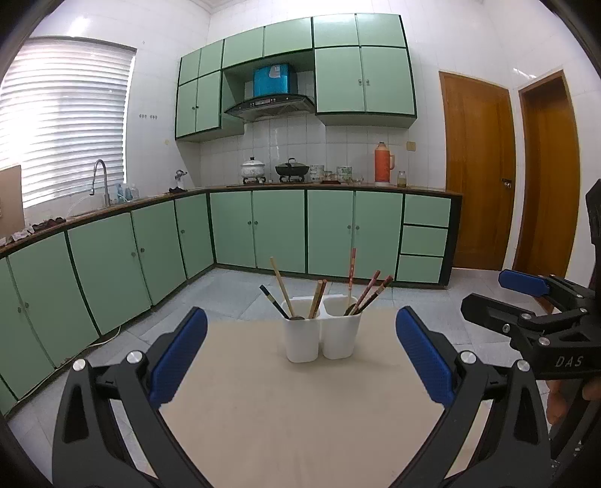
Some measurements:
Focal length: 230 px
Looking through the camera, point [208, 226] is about 2.07 m away.
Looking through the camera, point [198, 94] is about 1.80 m away.
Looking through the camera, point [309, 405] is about 0.33 m away.
